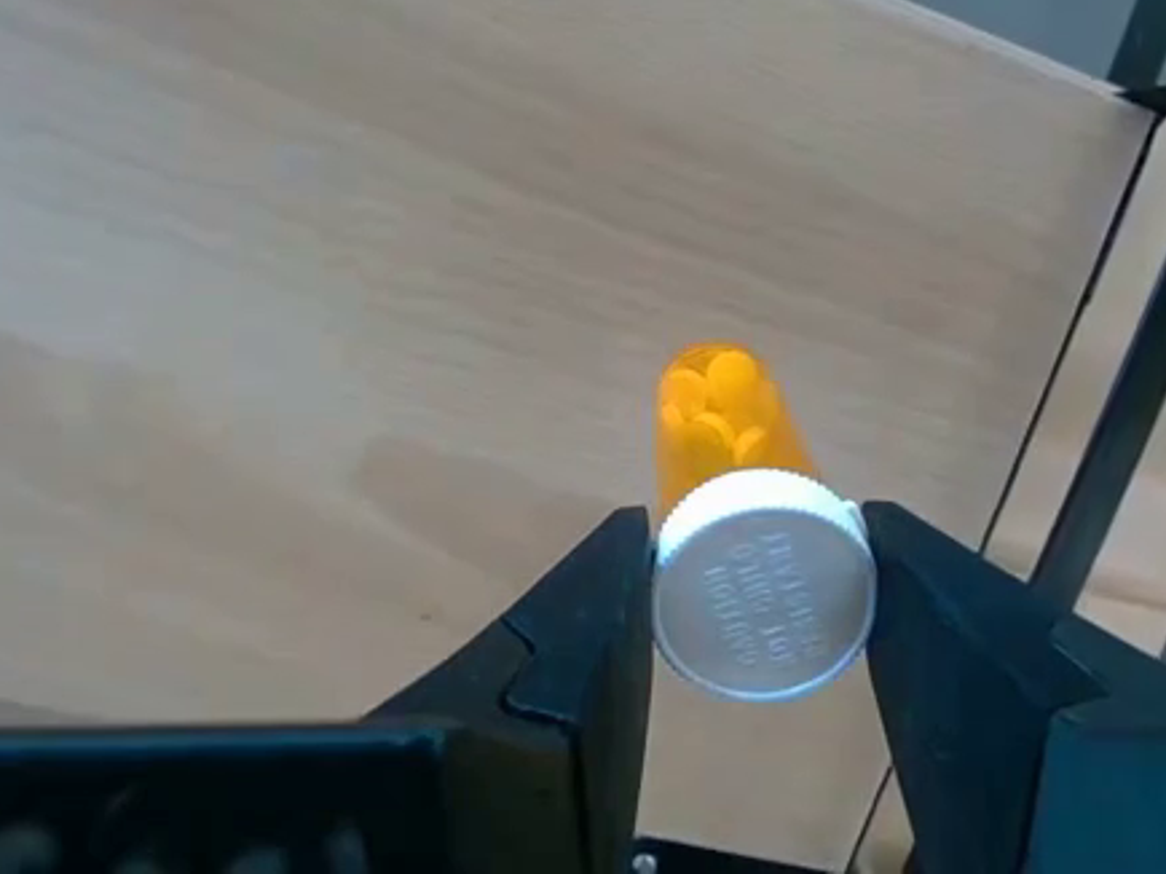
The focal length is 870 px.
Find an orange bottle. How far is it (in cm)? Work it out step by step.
Position in the image: (719, 414)
Opposite edges: (656, 434), (783, 400)
Span in the image = sqrt((783 - 656)^2 + (434 - 400)^2) = 131 px
Real span: about 2.3 cm
Distance from the camera = focal length * real span / span in the image = 870 * 2.3 / 131 = 15.3 cm
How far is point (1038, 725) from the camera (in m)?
0.062
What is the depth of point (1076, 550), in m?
0.172
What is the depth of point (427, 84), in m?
0.171
